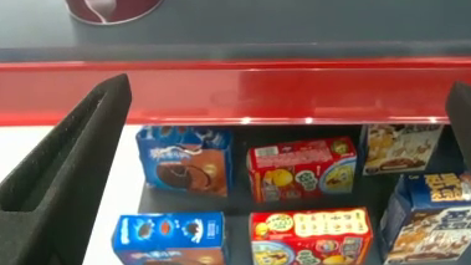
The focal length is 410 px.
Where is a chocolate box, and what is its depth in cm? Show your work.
Pixel: (169, 245)
Edges: (113, 247), (224, 244)
Size in the image = √((224 - 113)² + (247 - 244)²) = 111 px
Real size ≈ 12.8 cm
Depth = focal length · real size / size in the image = 410 · 12.8 / 111 = 47.3 cm
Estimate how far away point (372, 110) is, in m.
0.246
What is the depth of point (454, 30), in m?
0.242
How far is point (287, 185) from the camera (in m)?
0.552
